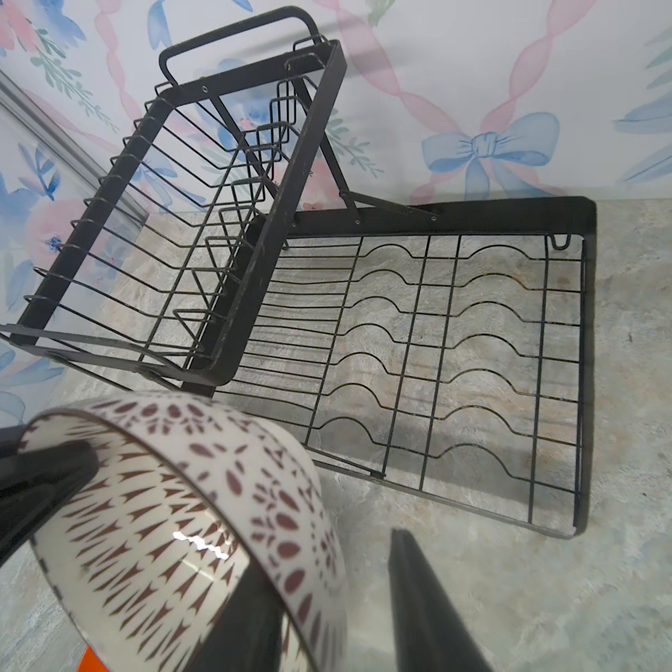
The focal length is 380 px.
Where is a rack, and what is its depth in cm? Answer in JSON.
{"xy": [394, 327], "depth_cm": 45.0}
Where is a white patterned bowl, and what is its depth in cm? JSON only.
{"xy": [230, 472], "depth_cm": 8.0}
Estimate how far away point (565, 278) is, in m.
0.403
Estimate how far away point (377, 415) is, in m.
0.412
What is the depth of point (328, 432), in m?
0.425
